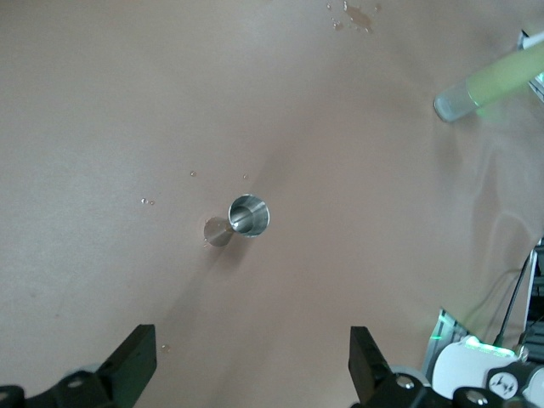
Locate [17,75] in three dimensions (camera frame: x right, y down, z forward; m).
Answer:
(-0.309, -0.158, 0.391)

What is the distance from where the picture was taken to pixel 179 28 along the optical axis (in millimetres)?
502

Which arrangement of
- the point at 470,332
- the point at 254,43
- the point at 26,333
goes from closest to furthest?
1. the point at 26,333
2. the point at 254,43
3. the point at 470,332

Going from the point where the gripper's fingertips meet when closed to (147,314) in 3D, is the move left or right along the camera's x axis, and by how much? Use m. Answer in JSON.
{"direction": "left", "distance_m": 0.146}

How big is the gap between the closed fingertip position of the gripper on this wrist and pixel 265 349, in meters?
0.324

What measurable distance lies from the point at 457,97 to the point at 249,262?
590 millimetres

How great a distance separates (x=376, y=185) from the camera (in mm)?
621

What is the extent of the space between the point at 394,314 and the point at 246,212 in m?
0.364

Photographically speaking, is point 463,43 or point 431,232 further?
point 463,43

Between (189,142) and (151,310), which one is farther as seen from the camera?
(189,142)

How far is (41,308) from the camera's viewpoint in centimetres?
35.4

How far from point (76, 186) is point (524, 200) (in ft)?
3.277

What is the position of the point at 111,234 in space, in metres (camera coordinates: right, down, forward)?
(-0.200, 0.033, 0.401)

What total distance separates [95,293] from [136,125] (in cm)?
22.1

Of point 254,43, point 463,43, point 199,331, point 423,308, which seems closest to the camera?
point 199,331

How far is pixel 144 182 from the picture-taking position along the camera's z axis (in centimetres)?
43.2

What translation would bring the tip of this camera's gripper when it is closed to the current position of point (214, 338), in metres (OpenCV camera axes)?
(-0.069, 0.110, 0.266)

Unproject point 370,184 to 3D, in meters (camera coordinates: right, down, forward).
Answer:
(0.177, -0.044, 0.615)

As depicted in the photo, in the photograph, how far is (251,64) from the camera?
0.549 metres

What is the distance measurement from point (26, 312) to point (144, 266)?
126 millimetres

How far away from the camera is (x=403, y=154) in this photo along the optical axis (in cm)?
67.5

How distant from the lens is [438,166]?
0.717 m

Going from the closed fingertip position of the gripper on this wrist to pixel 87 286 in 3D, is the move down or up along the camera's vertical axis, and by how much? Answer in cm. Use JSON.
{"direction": "down", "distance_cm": 2.9}

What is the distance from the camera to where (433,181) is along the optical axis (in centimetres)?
70.0

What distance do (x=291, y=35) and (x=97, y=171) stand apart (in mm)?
419

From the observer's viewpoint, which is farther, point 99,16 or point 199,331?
point 99,16

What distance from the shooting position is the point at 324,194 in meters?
0.561
